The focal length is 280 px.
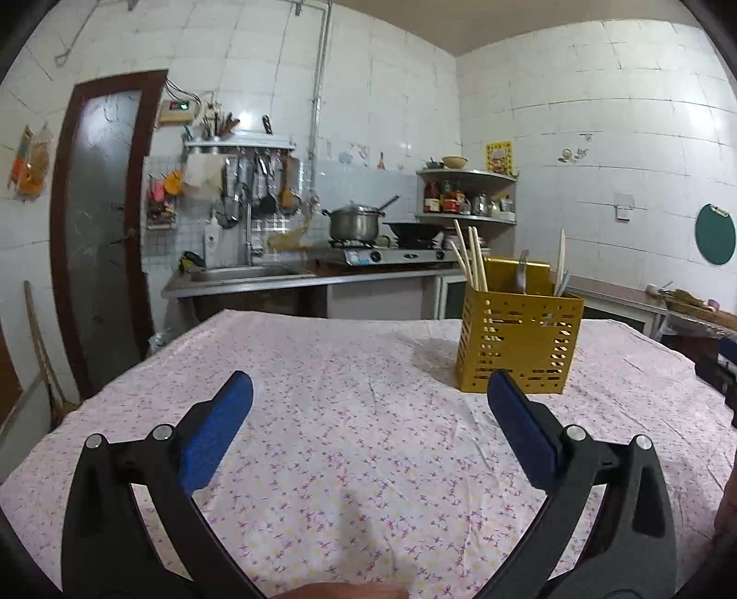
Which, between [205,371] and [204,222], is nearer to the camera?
[205,371]

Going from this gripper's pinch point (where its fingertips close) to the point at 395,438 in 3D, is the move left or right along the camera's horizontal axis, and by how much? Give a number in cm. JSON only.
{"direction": "right", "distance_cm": 2.6}

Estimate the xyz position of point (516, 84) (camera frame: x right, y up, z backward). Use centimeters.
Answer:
(116.6, 165.2, -154.8)

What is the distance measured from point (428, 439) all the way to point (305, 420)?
0.404 feet

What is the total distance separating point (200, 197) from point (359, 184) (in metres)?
0.970

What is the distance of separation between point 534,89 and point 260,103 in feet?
6.310

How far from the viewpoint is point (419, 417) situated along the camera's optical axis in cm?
27.8

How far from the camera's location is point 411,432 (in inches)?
9.97

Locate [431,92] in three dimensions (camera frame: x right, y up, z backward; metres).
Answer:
(0.521, 1.665, -1.876)

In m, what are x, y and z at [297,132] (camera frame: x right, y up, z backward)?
(-0.405, 0.931, -1.415)

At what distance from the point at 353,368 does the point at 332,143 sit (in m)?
1.556

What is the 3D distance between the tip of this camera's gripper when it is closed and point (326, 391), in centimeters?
21.2

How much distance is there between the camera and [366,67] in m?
1.531

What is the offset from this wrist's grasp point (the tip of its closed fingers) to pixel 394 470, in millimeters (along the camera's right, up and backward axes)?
(23, -112, -73)

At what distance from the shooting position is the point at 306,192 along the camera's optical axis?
1.502 m

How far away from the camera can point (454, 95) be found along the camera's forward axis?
2.018 m

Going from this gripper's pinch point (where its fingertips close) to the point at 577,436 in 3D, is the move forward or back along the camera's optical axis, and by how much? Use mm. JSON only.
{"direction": "back", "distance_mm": 73}

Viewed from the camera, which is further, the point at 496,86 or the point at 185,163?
the point at 496,86

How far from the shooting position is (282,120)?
135.2cm

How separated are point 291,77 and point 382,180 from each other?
922mm

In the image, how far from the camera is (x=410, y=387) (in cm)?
33.5

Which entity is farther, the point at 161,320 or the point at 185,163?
the point at 161,320

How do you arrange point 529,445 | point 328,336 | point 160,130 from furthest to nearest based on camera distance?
point 160,130
point 328,336
point 529,445

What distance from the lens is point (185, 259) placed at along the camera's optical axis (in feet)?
3.750

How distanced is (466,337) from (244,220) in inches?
50.32

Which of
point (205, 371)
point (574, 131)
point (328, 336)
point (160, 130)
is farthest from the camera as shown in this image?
point (574, 131)

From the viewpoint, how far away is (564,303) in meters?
0.285
